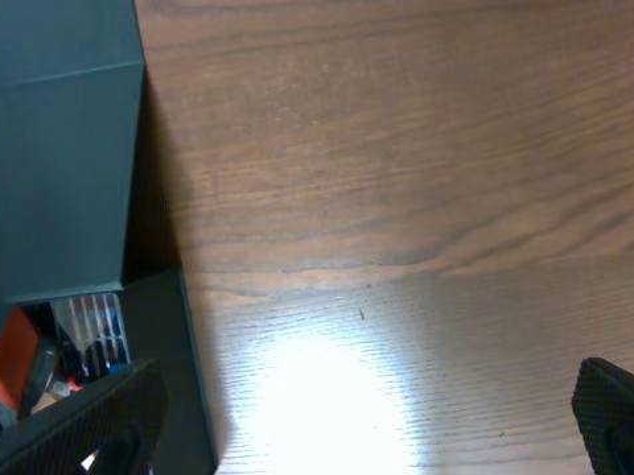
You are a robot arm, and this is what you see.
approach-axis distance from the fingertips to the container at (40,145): 24 centimeters
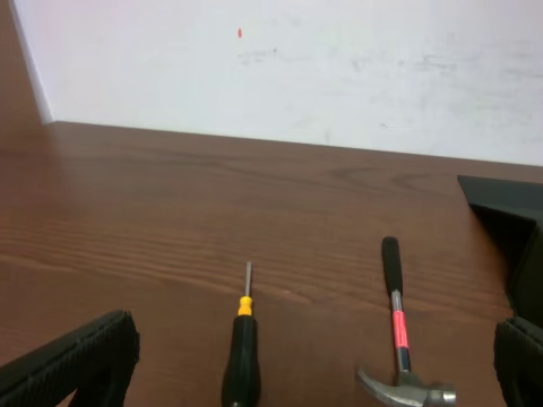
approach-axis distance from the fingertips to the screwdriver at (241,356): 11 centimeters
